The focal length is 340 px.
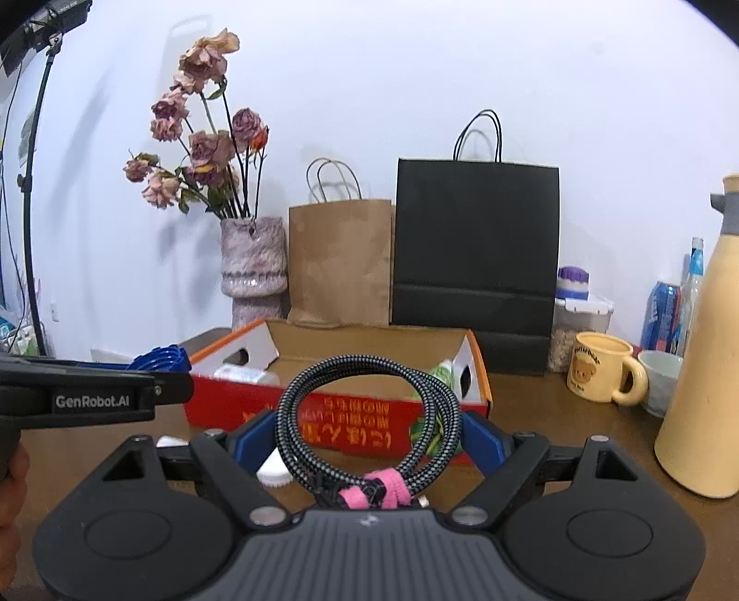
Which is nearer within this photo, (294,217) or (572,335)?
(572,335)

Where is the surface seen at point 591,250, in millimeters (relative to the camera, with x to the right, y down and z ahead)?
(406, -154, 526)

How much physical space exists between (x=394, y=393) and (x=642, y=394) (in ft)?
1.13

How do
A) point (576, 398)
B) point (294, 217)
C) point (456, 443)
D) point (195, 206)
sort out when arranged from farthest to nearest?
point (195, 206)
point (294, 217)
point (576, 398)
point (456, 443)

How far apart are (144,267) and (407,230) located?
0.78 meters

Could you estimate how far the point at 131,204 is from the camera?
77.5 cm

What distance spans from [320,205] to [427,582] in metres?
0.62

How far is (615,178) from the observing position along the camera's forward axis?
0.47 meters

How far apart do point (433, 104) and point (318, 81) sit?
247 millimetres

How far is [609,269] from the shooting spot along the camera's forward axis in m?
0.52

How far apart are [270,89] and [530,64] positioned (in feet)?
1.78

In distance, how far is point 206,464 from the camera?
7.2 centimetres

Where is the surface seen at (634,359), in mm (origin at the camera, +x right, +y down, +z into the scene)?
(355, 35, 363)

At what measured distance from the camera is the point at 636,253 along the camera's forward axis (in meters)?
0.50

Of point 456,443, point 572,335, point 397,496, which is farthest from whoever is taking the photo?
point 572,335

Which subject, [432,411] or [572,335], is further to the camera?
[572,335]

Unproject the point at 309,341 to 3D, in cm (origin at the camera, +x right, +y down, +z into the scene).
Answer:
(-9.9, 1.2, 54.2)

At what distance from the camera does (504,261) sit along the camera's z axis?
1.554ft

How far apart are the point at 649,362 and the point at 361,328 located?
0.46 meters

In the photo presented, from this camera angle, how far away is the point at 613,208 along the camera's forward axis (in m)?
0.49

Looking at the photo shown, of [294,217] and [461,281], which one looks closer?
[461,281]

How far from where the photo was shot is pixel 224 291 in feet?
1.99

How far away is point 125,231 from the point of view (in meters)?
0.81
